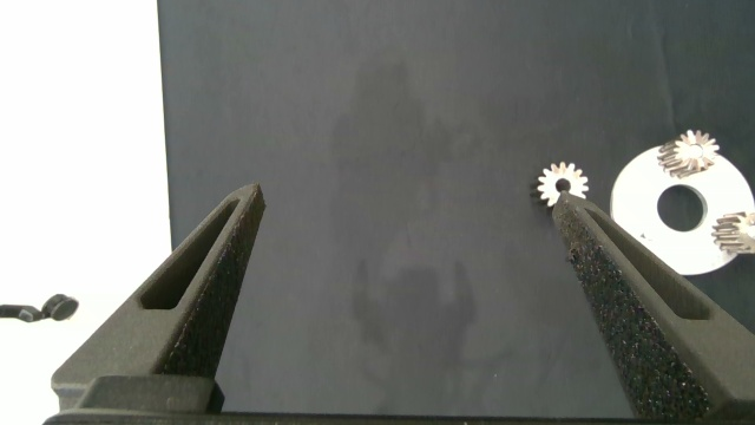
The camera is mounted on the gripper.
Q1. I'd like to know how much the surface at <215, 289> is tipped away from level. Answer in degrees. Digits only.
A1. 84

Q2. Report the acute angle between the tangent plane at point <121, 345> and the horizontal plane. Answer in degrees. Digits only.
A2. 35

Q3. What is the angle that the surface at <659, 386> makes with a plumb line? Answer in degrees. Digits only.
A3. 2

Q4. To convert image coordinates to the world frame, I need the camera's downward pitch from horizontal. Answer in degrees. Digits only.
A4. 82

